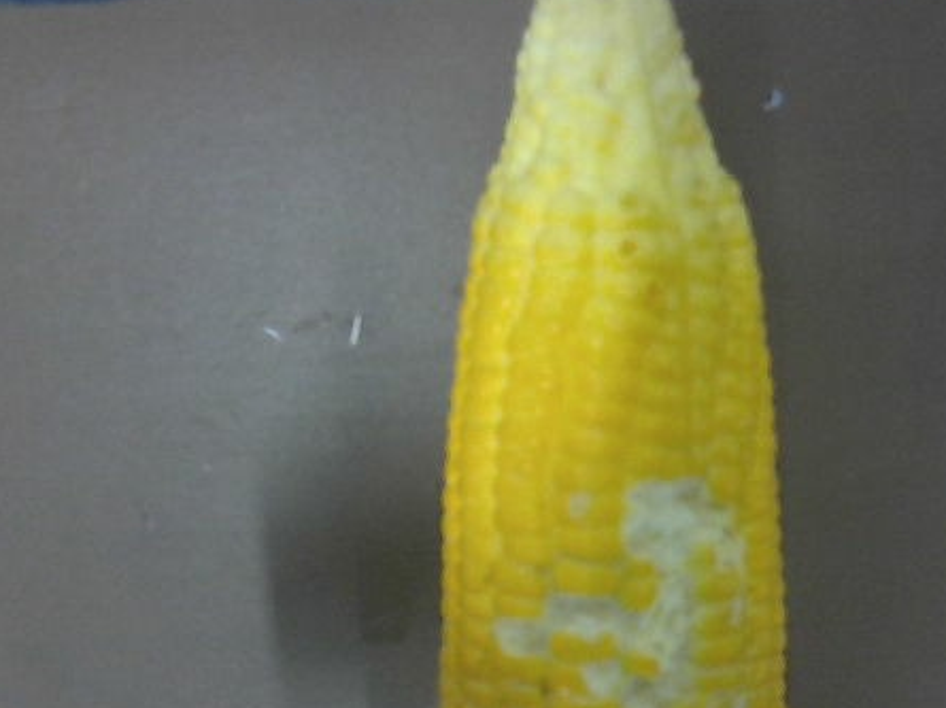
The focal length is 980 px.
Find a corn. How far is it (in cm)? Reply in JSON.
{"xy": [611, 543], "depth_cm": 11.6}
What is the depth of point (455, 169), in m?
0.150
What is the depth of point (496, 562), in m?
0.120
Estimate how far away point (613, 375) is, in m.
0.117
